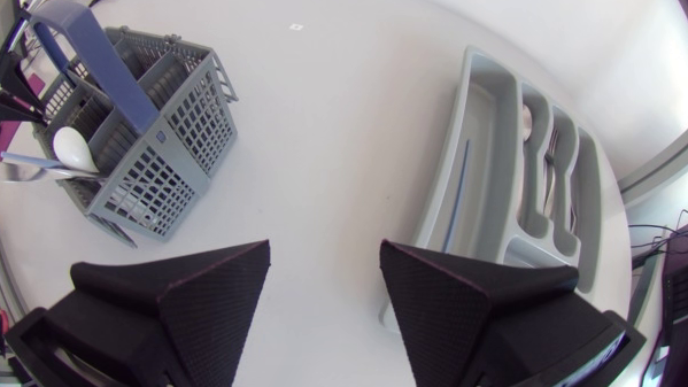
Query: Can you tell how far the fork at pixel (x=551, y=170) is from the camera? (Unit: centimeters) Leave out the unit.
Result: 29.2
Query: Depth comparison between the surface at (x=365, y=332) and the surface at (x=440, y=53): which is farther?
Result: surface at (x=440, y=53)
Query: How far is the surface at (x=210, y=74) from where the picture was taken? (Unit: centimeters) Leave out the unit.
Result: 16.5
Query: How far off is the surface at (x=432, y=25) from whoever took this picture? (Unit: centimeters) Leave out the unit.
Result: 39.3
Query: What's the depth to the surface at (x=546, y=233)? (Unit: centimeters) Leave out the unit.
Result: 21.8
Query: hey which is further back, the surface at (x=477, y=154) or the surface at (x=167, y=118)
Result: surface at (x=477, y=154)
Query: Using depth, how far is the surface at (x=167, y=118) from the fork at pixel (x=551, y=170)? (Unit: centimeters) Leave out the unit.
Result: 45.0
